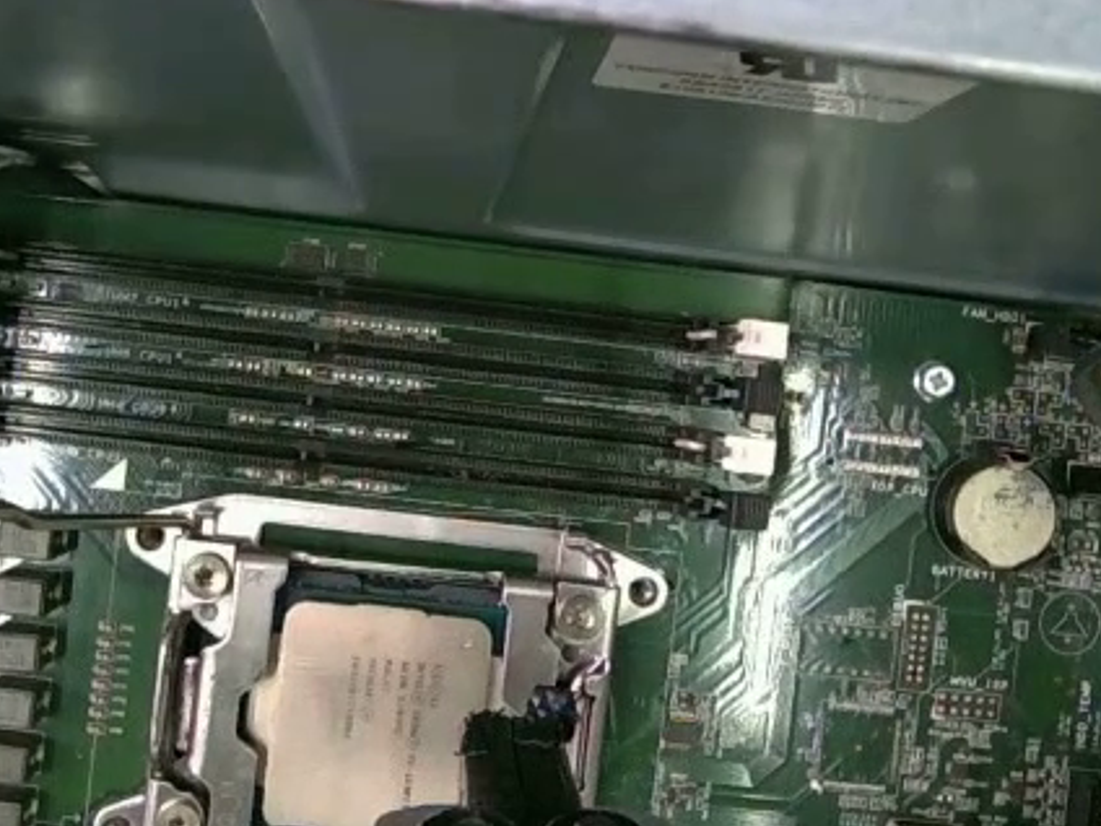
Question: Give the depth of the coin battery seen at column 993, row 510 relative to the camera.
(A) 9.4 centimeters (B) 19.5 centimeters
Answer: B

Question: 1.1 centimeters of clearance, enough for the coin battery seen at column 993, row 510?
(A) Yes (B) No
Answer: B

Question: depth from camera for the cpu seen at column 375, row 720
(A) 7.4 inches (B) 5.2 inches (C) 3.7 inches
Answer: A

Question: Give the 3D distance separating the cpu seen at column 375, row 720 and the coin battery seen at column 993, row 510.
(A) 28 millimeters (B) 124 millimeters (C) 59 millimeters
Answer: B

